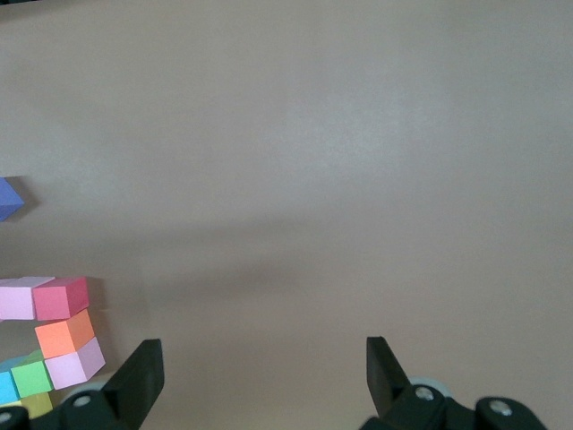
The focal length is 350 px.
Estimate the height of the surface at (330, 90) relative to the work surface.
0mm
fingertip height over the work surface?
472mm
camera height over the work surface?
627mm
